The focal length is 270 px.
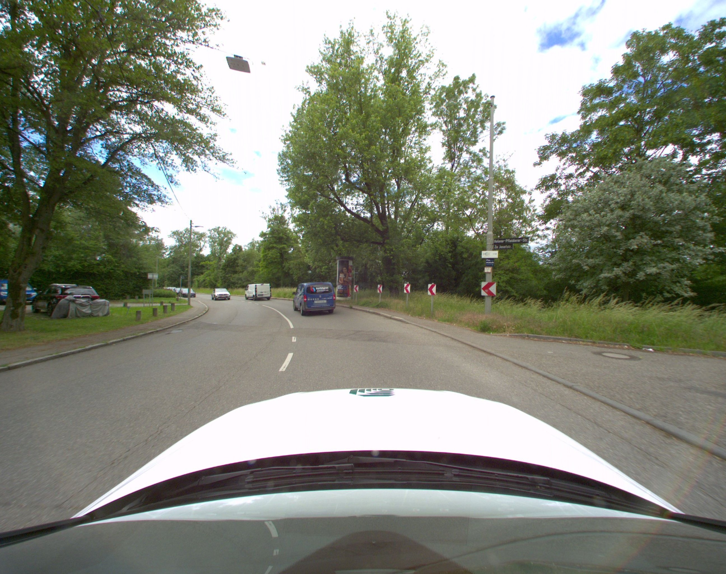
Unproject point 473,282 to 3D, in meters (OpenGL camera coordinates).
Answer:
(6.95, 0.22, -17.97)

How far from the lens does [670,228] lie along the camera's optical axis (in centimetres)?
991

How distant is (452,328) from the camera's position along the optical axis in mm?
9275

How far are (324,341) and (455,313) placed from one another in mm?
5783

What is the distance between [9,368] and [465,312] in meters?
12.7

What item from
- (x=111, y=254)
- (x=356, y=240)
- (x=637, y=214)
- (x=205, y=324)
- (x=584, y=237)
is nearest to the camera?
(x=637, y=214)

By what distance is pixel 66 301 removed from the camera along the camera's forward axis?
13562 millimetres

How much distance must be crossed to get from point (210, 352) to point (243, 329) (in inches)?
163

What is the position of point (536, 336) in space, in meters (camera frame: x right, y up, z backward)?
(4.83, -1.46, -7.81)

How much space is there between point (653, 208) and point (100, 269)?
39.4m

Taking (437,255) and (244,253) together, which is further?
(244,253)

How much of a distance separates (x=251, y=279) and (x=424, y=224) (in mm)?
47494

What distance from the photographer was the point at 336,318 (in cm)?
1358

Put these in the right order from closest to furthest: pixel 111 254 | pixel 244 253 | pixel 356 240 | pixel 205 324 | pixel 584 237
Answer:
pixel 584 237 < pixel 205 324 < pixel 356 240 < pixel 111 254 < pixel 244 253

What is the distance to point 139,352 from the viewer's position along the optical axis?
7.48 meters

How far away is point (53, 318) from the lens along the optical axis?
43.3 ft

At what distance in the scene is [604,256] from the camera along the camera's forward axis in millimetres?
11525

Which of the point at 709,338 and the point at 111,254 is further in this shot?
the point at 111,254

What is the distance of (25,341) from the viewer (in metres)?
8.19

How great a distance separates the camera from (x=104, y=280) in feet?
87.2

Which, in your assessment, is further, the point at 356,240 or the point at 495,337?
the point at 356,240

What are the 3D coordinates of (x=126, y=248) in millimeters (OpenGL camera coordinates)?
(-24741, 3726, -27834)

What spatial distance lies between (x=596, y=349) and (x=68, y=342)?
48.7ft
